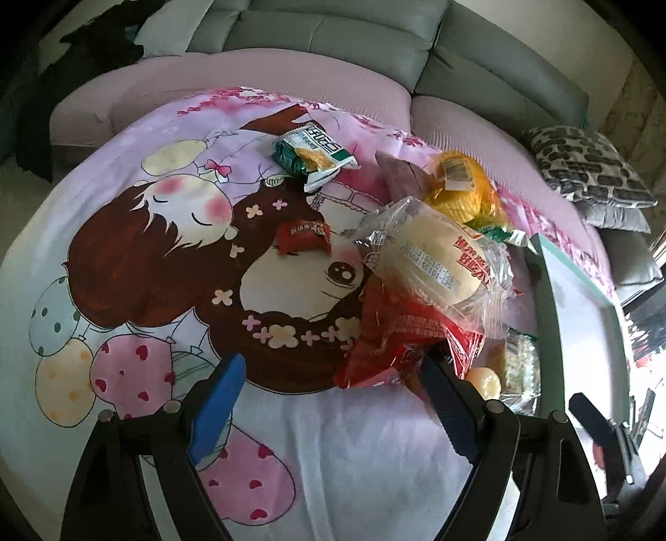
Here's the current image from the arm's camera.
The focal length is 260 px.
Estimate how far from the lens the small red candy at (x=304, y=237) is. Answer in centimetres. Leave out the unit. 18.0
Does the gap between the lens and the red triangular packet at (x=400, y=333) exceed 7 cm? yes
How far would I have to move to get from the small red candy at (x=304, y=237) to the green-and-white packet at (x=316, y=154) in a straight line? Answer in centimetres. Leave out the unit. 8.2
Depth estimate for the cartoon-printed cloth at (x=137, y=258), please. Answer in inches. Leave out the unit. 5.5
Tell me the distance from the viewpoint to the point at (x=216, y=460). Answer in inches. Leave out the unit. 4.0
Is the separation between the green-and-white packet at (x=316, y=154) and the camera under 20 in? yes
